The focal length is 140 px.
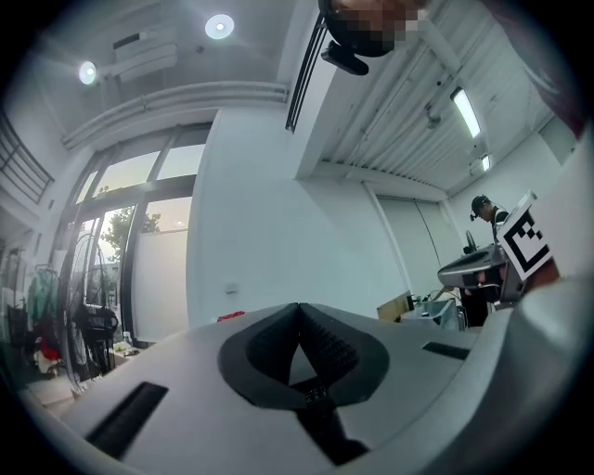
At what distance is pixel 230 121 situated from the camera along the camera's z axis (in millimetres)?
1999

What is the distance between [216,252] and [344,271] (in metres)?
1.271

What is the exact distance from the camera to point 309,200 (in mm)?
1668

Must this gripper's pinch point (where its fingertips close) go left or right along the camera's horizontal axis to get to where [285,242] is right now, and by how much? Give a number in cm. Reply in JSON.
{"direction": "left", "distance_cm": 12.8}

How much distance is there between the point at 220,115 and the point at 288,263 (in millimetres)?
3079

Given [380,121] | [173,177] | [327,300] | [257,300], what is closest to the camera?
[257,300]

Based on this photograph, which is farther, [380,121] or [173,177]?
[173,177]

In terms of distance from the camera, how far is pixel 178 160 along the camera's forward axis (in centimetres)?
179.9

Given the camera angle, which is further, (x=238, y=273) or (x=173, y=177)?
(x=173, y=177)

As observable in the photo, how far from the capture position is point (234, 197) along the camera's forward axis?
1.418 metres

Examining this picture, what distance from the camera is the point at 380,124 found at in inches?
55.95

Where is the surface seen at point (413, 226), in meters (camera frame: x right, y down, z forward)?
(2.430, -0.208, 2.475)

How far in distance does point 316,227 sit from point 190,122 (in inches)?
143.13

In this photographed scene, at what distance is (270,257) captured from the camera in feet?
4.182

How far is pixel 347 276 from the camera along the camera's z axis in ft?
4.624

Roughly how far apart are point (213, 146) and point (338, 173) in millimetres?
1866

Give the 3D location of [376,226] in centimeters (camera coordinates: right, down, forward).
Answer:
(111.2, -14.0, 184.1)

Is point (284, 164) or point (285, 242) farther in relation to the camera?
point (284, 164)

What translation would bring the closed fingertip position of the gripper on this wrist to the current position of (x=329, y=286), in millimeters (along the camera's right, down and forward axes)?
(298, 431, 1205)

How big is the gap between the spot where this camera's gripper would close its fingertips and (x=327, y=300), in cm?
130.1

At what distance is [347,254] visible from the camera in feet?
4.973

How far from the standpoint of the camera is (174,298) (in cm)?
115.4

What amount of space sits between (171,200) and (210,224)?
1045 mm

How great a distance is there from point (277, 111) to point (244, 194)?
2.526m

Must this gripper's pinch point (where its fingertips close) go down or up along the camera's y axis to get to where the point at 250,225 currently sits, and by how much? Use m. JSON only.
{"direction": "up", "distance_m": 0.160}

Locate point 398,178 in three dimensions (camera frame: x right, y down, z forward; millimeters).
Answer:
(2153, -1244, 2511)

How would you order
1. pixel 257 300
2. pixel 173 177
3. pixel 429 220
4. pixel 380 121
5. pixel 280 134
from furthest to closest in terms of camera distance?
pixel 429 220 → pixel 280 134 → pixel 173 177 → pixel 380 121 → pixel 257 300
